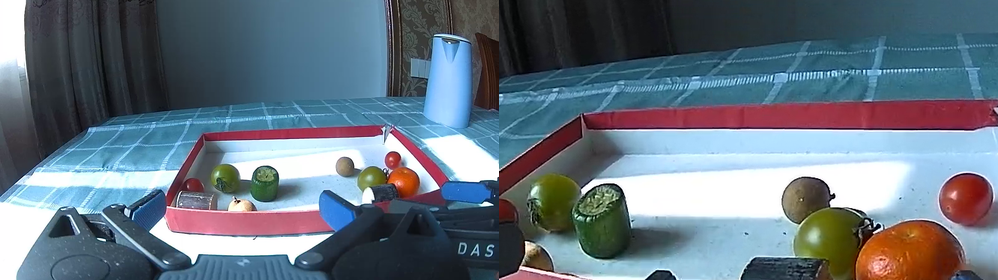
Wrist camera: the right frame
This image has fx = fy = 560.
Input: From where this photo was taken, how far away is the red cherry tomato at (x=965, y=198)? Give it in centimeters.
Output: 26.6 centimeters
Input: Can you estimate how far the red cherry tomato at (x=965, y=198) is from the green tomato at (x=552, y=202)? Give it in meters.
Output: 0.224 meters
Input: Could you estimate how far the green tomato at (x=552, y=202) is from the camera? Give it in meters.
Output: 0.295 meters
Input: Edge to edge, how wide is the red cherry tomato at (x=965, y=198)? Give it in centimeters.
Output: 2.7 centimeters
